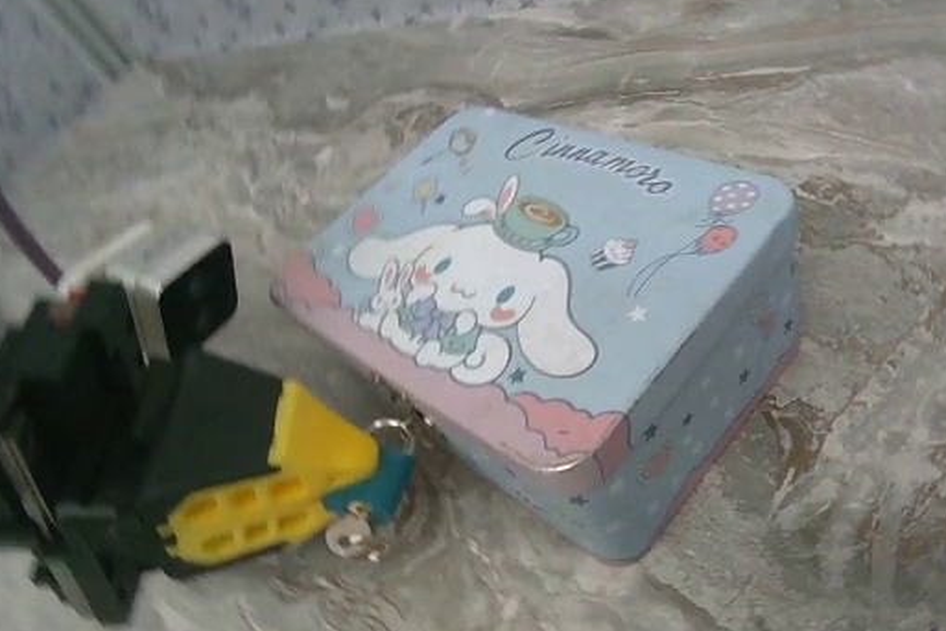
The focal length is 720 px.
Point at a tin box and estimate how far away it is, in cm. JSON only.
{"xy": [574, 296], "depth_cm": 23.3}
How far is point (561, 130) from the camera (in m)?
0.292
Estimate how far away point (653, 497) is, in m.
0.242
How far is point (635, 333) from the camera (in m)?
0.216
